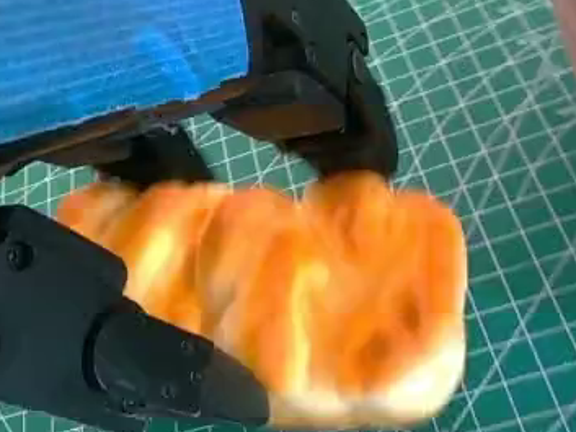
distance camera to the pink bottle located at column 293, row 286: No pink bottle visible
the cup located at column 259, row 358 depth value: Not in frame
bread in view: Yes
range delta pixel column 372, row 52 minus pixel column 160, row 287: 92 mm
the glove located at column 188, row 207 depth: Not found
